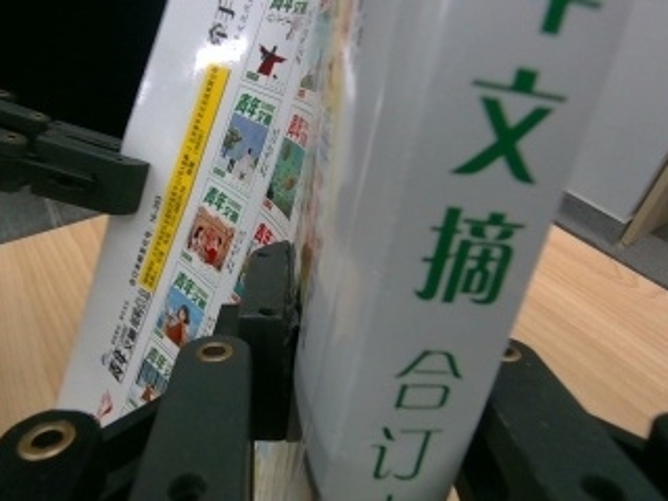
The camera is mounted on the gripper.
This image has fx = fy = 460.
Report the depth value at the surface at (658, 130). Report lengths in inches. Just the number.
49.1
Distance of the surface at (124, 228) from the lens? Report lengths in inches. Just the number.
7.3
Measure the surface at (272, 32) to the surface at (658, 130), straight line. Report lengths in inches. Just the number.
55.5
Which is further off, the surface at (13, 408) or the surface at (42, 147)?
surface at (13, 408)
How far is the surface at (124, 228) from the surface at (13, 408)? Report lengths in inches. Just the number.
5.9
